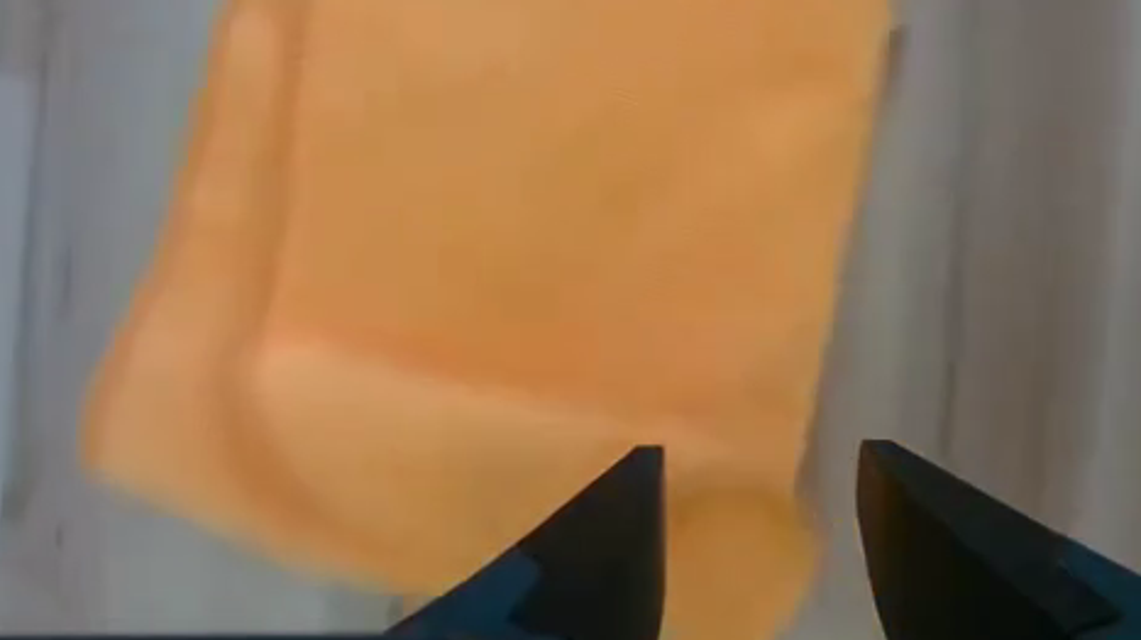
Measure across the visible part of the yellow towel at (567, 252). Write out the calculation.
Real size ≈ 15.7 cm
Edges: (176, 198), (832, 290)
Apparent size = √((832 − 176)² + (290 − 198)²) = 662 px
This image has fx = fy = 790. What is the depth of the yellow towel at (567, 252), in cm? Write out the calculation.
Distance = focal length × real size ÷ apparent size = 790 × 15.7 ÷ 662 = 18.7 cm
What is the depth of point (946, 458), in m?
0.176
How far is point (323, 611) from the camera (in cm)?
19.0
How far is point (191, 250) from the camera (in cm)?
18.6
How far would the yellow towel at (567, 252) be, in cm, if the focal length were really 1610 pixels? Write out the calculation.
Distance = focal length × real size ÷ apparent size = 1610 × 15.7 ÷ 662 = 38.2 cm
